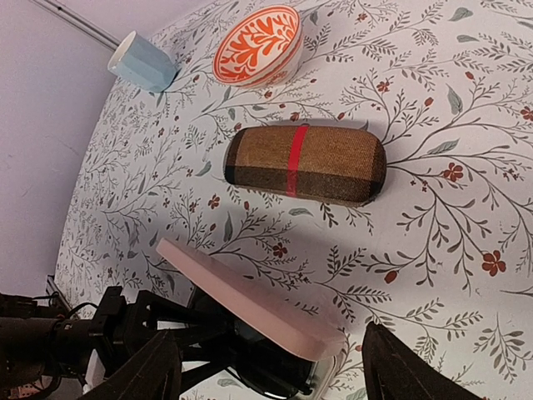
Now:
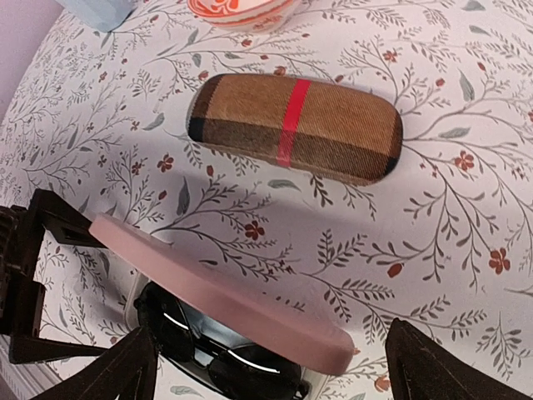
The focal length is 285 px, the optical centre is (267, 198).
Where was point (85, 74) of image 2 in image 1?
[146, 130]
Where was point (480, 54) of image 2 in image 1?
[468, 63]
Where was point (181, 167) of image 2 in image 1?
[225, 204]
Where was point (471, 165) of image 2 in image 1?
[460, 175]
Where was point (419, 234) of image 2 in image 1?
[411, 244]
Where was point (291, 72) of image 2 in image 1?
[303, 116]
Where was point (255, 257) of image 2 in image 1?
[280, 271]
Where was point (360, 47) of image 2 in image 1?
[357, 84]
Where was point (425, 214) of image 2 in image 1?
[416, 226]
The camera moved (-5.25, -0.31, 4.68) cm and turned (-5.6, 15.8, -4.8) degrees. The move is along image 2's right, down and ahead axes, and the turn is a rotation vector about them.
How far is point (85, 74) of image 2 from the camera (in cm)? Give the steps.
In image 1: (146, 130)
Lens distortion: too large to triangulate
Depth by eye ≈ 33.3 cm
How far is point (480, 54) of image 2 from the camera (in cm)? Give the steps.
In image 1: (468, 63)
Lens distortion: too large to triangulate
Depth by eye ≈ 18.0 cm
